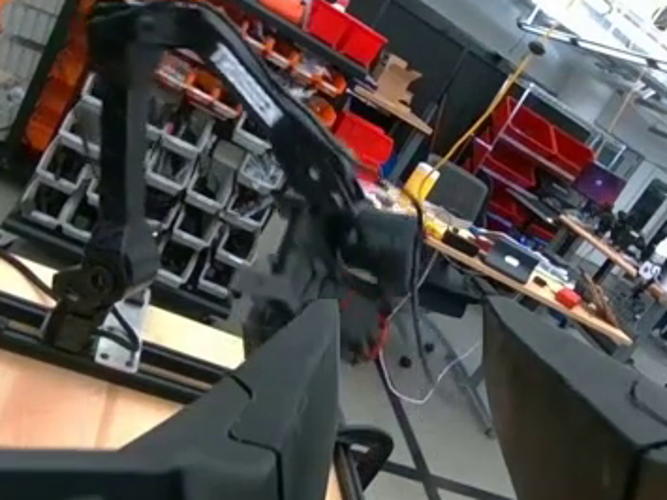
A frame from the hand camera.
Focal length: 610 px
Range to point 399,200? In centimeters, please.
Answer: It's 266.2 centimeters away.
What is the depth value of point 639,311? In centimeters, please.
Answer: Roughly 369.9 centimeters from the viewpoint.
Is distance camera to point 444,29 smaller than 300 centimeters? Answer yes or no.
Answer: No
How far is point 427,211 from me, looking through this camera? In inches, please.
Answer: Close to 103.9 inches.
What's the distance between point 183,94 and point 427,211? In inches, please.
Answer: About 44.3 inches apart.
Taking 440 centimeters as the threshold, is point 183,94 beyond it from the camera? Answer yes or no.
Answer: No
